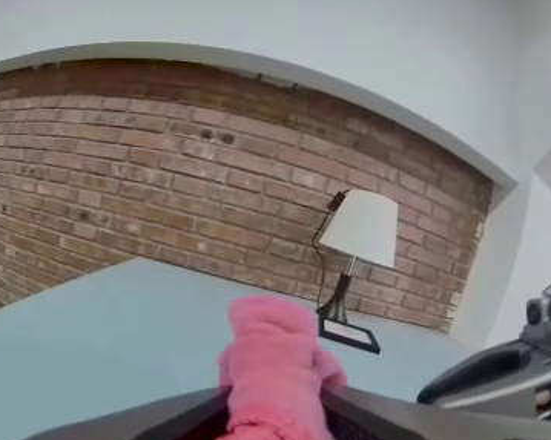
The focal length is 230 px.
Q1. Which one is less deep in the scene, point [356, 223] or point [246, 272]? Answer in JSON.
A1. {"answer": "point [356, 223]"}

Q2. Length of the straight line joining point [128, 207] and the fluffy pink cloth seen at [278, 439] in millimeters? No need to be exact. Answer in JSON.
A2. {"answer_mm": 816}

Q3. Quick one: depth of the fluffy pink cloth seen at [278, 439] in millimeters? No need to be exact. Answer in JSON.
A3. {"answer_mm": 48}

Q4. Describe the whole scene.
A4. A fluffy pink cloth is held up close to the camera, in front of a pale blue surface. A table lamp with a white shade and a dark base stands on that surface. Behind it is a brick wall framed by white walls, and part of a dark and silver mechanical device shows at the right edge.

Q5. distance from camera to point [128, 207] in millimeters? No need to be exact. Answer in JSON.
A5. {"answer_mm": 692}

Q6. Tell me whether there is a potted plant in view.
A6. No, there isn't one.

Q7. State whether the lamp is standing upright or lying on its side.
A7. The lamp is standing upright.

